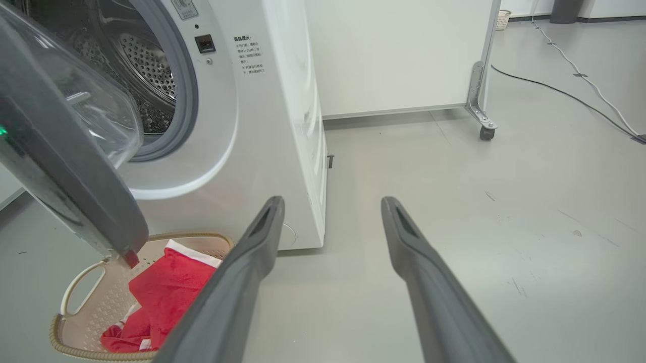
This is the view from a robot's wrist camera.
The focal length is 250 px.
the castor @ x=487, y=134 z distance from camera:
862 mm
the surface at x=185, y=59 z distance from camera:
335 mm
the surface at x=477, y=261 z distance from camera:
538 mm
